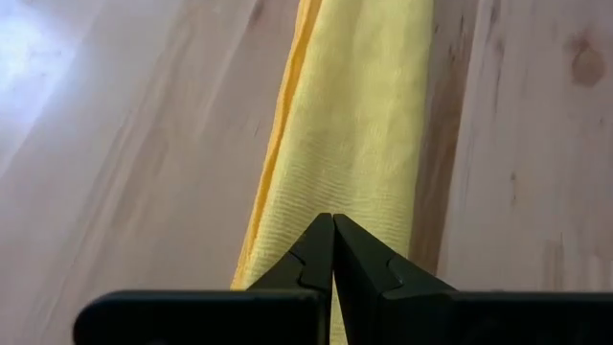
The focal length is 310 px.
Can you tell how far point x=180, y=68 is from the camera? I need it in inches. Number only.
7.1
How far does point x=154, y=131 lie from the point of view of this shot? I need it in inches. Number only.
6.6
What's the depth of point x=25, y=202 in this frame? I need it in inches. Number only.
6.2
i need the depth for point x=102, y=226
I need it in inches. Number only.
6.1
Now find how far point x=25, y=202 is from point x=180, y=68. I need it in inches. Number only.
4.2
